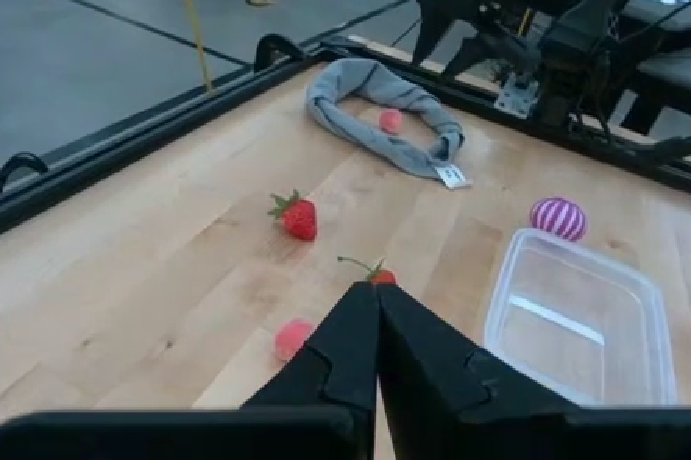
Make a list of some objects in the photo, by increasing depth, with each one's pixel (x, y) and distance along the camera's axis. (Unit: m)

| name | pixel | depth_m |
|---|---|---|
| pink ball | [292, 336] | 0.338 |
| clear plastic container | [588, 326] | 0.430 |
| red strawberry | [297, 214] | 0.439 |
| purple striped ball | [560, 217] | 0.499 |
| pink ball | [390, 120] | 0.654 |
| gray cloth | [372, 80] | 0.724 |

